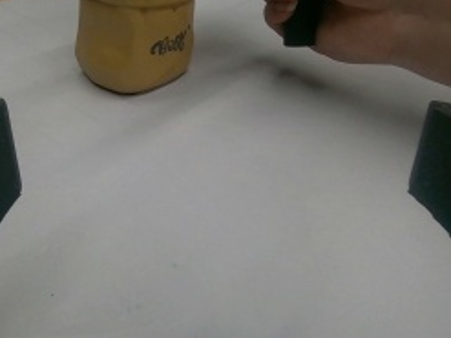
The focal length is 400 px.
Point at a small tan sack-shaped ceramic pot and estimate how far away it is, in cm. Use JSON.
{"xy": [134, 30], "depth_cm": 24.3}
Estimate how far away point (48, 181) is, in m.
0.20
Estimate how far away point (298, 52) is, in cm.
35.7
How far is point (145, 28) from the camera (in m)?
0.24
